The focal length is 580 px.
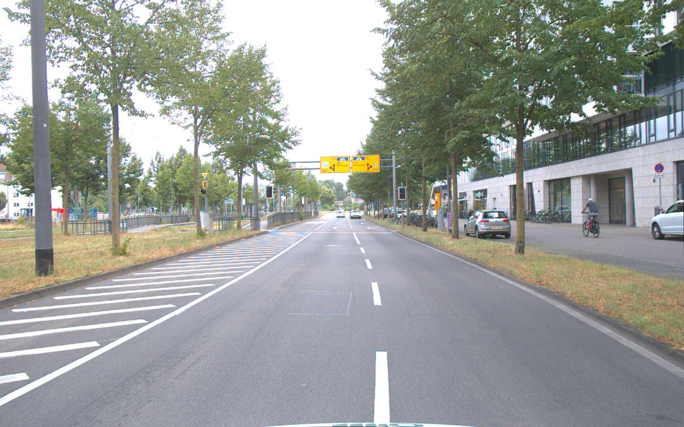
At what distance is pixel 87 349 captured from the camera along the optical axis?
20.6ft

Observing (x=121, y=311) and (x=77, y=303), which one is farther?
(x=77, y=303)

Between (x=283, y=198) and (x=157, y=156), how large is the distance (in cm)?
1322

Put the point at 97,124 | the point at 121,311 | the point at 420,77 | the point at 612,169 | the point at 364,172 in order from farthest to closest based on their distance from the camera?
the point at 364,172 > the point at 612,169 > the point at 97,124 > the point at 420,77 > the point at 121,311

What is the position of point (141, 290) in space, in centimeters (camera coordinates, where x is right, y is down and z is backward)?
(-391, 146, -1090)

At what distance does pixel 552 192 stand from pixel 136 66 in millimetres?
43718

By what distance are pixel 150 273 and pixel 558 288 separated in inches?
371

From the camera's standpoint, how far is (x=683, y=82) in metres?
34.9

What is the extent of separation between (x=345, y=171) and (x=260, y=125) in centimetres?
2781

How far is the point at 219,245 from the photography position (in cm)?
2424

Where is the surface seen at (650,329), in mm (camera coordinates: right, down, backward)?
(3571, 1341, -6783)

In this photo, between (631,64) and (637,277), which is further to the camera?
(631,64)

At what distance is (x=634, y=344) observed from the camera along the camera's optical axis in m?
6.63

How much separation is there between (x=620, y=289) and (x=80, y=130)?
113 ft

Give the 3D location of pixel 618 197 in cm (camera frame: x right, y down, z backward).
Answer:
(2106, -94, -4469)

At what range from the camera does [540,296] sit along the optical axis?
10.0 meters

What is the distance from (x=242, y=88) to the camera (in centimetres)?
2914

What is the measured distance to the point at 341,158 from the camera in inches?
2425

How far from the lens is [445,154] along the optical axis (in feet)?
97.9

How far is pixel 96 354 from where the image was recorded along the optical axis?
6146 mm

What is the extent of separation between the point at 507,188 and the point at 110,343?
6102 centimetres

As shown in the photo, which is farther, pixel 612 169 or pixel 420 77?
pixel 612 169

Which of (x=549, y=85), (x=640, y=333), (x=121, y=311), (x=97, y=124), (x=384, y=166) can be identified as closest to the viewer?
(x=640, y=333)
